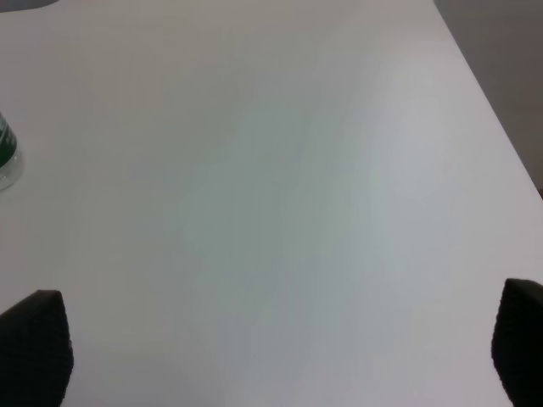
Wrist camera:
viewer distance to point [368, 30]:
21.2 in
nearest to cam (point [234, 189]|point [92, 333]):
Point [92, 333]
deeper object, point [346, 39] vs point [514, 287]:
Point [346, 39]
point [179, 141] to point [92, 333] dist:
7.0 in
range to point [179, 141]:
17.3 in
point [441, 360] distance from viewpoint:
12.7 in
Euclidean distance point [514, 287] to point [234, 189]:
11.9 in
